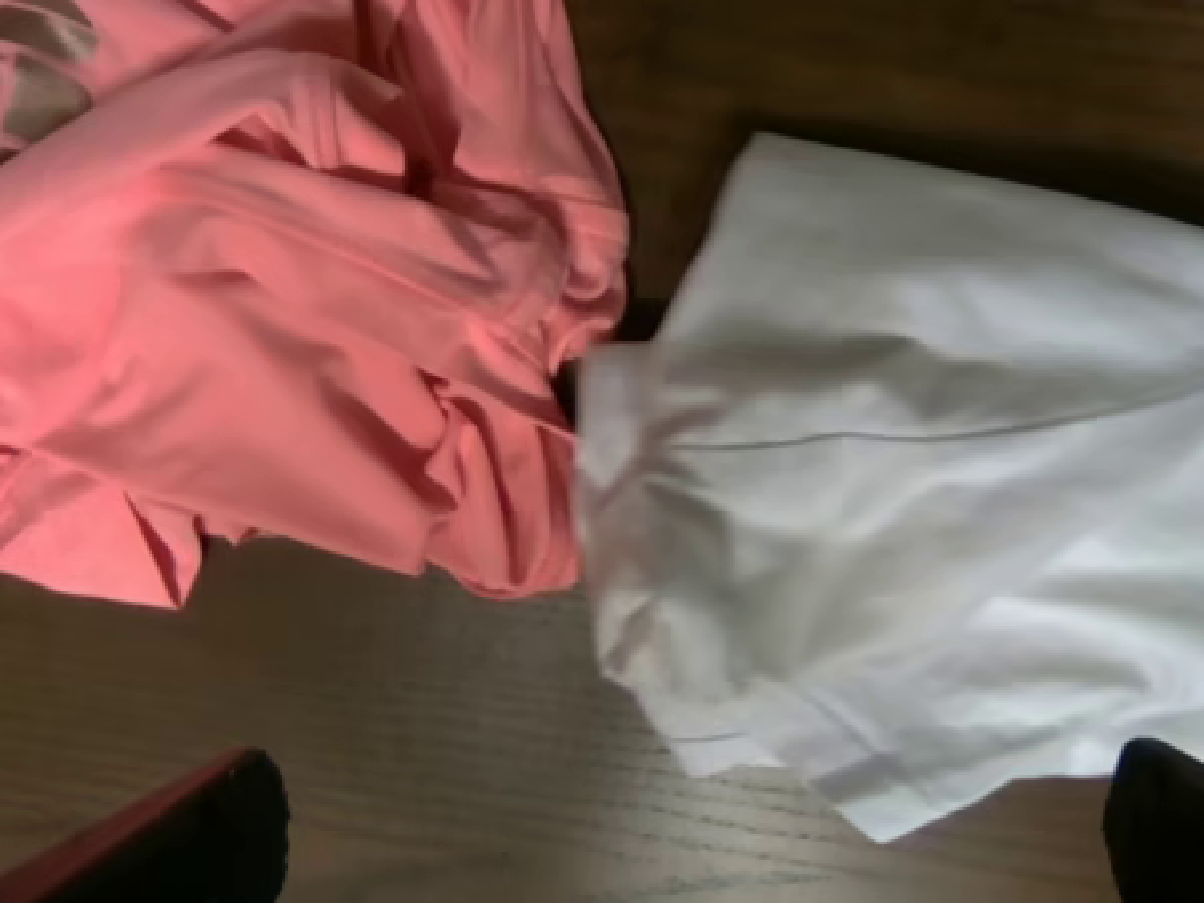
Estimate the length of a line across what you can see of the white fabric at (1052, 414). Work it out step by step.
Actual size ~ 16.6 cm
Opposite edges: (1052, 193), (1052, 773)
Size in pixels = 773 - 193 = 580 px
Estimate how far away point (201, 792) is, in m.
0.081
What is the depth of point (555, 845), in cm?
29.2
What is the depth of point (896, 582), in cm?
21.7
